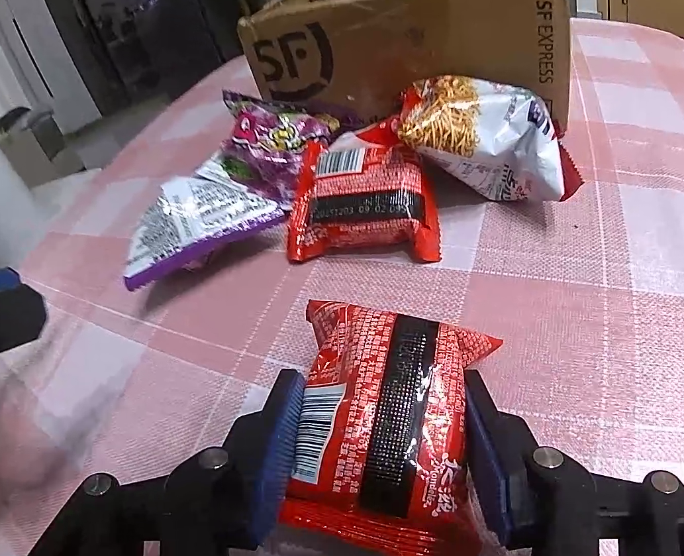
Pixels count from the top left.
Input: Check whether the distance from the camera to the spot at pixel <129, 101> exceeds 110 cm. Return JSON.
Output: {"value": true}
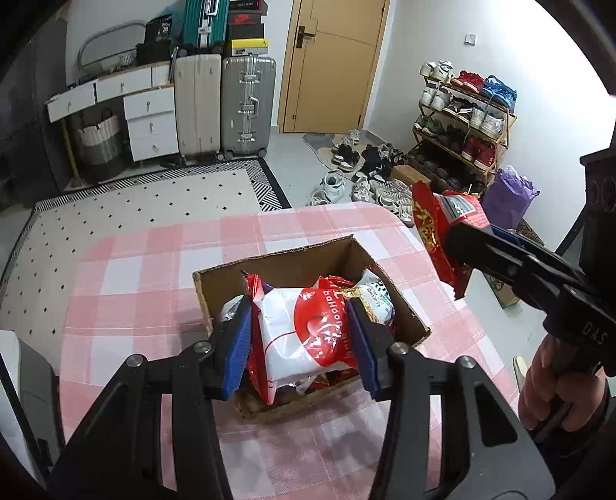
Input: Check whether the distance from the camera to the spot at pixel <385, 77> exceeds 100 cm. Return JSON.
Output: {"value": true}
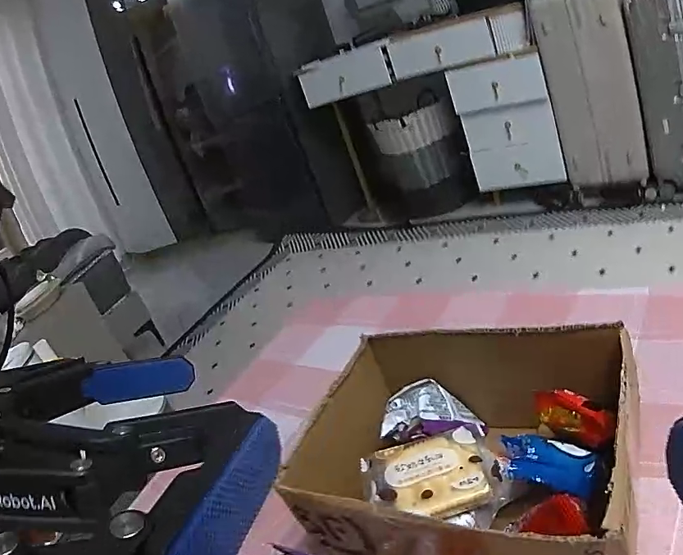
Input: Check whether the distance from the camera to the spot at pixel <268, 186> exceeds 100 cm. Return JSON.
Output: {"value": true}
